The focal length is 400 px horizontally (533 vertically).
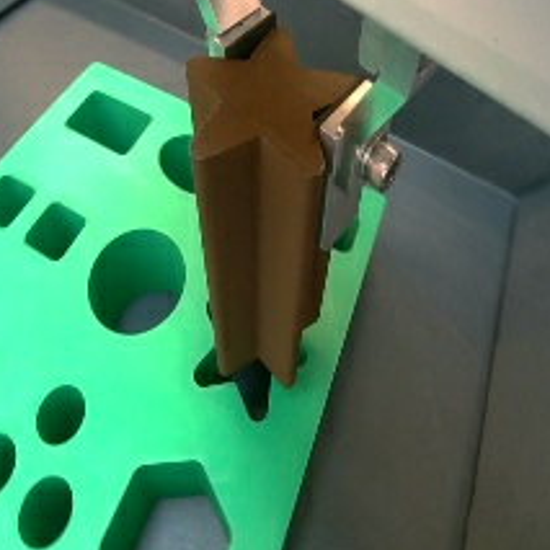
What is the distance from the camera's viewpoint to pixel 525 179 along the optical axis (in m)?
0.324

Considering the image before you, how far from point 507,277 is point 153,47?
353mm

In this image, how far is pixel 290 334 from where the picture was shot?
150mm

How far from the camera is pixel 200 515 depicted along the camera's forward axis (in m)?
0.213

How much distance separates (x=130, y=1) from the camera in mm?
423

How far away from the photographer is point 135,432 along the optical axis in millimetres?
183

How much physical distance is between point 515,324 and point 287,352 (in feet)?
0.611

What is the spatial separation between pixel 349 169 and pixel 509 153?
0.270 meters

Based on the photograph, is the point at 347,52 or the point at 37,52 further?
the point at 37,52

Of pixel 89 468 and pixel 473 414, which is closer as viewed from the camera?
pixel 89 468

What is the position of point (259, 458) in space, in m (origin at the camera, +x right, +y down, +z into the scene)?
(-0.007, 0.062, 0.182)

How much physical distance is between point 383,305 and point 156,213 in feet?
0.520

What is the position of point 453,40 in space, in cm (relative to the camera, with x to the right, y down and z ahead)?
(3.2, -3.1, 7.1)

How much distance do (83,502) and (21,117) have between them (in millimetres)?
282

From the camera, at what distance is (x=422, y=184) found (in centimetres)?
33.6

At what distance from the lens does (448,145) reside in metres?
0.341

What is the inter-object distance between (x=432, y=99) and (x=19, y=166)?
0.306 meters

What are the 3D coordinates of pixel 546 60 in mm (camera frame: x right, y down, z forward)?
(43, -26, 64)

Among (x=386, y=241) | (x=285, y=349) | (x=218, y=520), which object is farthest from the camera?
(x=386, y=241)

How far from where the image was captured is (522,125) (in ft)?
1.008

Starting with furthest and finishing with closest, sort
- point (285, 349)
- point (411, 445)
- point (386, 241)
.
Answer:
point (386, 241), point (411, 445), point (285, 349)

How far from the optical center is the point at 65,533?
163 millimetres
